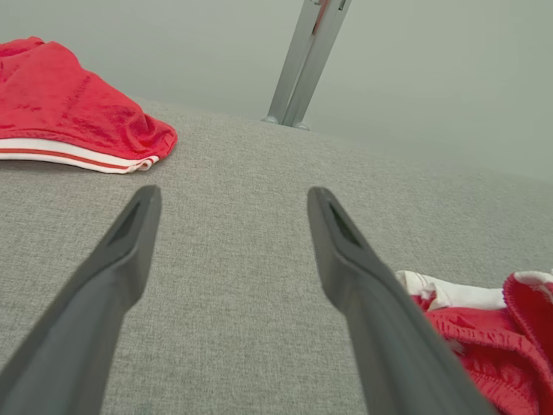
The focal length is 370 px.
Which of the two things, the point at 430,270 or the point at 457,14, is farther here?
the point at 457,14

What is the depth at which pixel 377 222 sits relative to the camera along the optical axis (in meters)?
0.323

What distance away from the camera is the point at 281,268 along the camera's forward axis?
249 mm

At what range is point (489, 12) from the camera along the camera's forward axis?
0.666 meters

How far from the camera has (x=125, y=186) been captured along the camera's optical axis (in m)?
0.258

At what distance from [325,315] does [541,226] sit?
1.033 ft

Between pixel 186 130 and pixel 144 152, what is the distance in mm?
76

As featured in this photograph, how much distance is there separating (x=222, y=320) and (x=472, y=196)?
13.24 inches

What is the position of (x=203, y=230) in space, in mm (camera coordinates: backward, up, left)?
(-252, -15, 50)

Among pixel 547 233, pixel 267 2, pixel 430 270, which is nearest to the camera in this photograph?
pixel 430 270

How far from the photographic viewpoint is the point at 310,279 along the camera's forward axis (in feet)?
0.819

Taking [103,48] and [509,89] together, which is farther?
[509,89]

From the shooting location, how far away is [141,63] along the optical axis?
639 mm

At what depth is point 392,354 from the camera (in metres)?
0.067

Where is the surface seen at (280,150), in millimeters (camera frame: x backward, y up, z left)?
(-375, 60, -5)

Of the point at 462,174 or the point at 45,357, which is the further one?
the point at 462,174

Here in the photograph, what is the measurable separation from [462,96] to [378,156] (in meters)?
0.451

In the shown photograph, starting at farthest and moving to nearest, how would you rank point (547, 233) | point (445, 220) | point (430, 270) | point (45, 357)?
1. point (547, 233)
2. point (445, 220)
3. point (430, 270)
4. point (45, 357)

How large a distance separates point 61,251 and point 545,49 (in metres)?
0.888

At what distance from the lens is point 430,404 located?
61 mm

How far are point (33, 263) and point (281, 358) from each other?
14.9 centimetres

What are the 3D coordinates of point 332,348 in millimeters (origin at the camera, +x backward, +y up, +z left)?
(-219, -79, -31)

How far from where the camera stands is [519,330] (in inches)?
8.68
